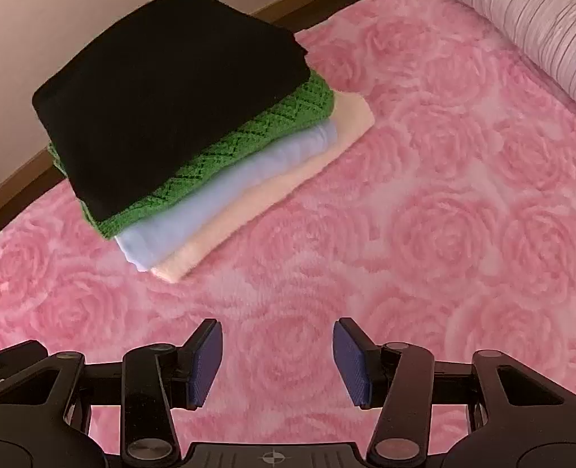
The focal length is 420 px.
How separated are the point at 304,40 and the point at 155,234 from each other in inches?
15.77

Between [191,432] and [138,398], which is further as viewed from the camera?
[191,432]

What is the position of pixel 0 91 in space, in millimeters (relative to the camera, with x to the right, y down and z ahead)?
(-905, -446, 1048)

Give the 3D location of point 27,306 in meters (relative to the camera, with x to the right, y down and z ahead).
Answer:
(-0.321, 0.091, 0.444)

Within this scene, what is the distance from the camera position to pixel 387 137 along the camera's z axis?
50.5cm

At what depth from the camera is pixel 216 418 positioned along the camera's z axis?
1.204 feet

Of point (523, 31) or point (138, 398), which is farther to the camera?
point (523, 31)

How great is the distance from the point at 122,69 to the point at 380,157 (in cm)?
30.9

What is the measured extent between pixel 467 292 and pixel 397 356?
1.149 feet

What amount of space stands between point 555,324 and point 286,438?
300mm

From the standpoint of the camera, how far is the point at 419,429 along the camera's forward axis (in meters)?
0.063

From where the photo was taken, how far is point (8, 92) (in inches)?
42.22

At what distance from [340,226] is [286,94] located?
154 mm

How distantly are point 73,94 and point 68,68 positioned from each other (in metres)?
0.049

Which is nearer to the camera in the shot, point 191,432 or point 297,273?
point 191,432

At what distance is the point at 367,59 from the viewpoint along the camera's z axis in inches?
22.35

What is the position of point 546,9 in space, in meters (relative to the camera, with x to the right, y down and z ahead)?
(0.373, -0.316, 0.455)

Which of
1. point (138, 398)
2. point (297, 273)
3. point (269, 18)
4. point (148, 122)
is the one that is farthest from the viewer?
point (269, 18)

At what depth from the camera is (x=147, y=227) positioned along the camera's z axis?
0.384 meters

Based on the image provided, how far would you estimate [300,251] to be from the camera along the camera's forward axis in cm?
44.5

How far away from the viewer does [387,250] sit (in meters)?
0.436

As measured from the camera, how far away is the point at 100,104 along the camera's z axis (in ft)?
1.188

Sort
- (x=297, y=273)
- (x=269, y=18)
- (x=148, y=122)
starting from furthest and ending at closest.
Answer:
(x=269, y=18) > (x=297, y=273) > (x=148, y=122)
